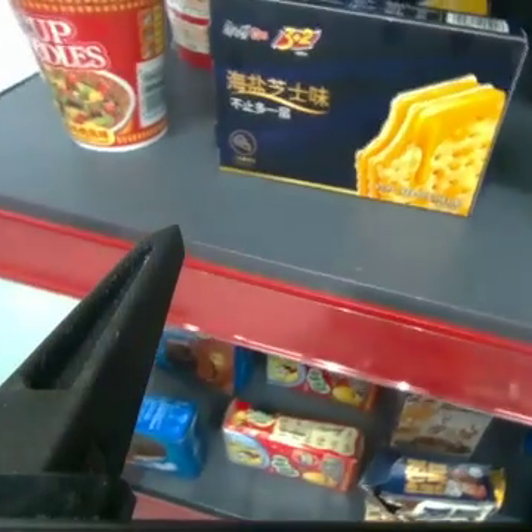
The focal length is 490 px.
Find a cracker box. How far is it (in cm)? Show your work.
Position in the image: (362, 111)
Opposite edges: (215, 81), (501, 120)
Size in pixels = √((501 - 215)² + (120 - 81)²) = 289 px
Actual size ≈ 15.7 cm
Distance from the camera = focal length × actual size / size in pixels = 490 × 15.7 / 289 = 26.6 cm
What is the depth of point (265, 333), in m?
0.26
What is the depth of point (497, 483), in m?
0.45
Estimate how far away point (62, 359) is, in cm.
8.3
